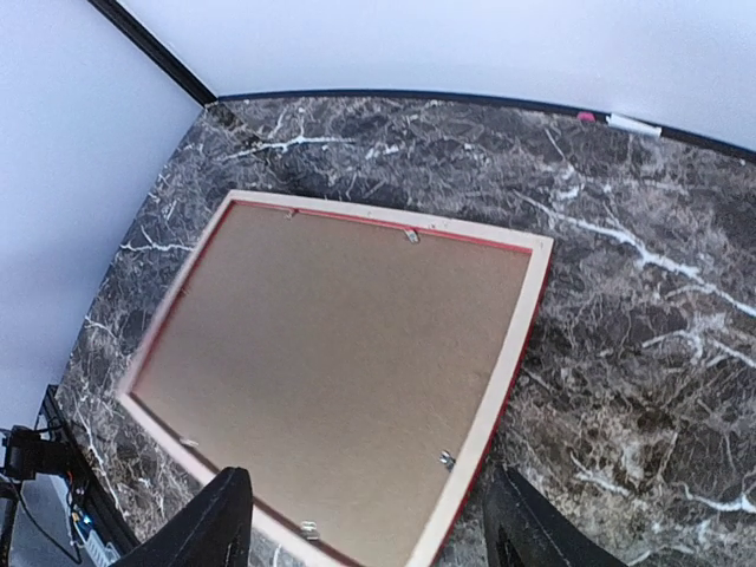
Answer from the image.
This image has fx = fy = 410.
Would the gripper have to move left or right to meet the brown backing board at [352, 339]? Reply in plain English. Answer: To line up with the brown backing board at [352, 339], the gripper must shift left.
Give the depth of the brown backing board at [352, 339] relative to the camera. Reply in plain English. Answer: The camera sees the brown backing board at [352, 339] at a depth of 39.5 cm.
